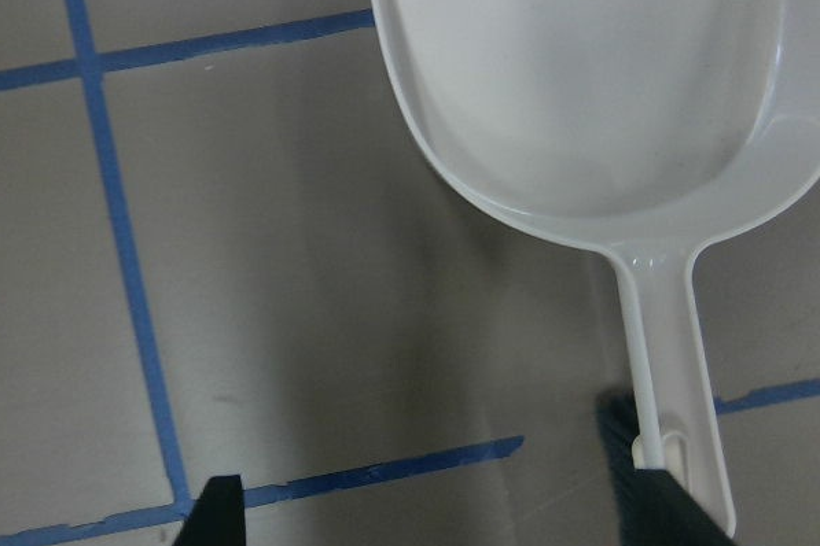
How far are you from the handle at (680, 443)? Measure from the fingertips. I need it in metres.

0.159

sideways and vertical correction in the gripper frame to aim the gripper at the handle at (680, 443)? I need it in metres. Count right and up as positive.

[0.112, -0.032]

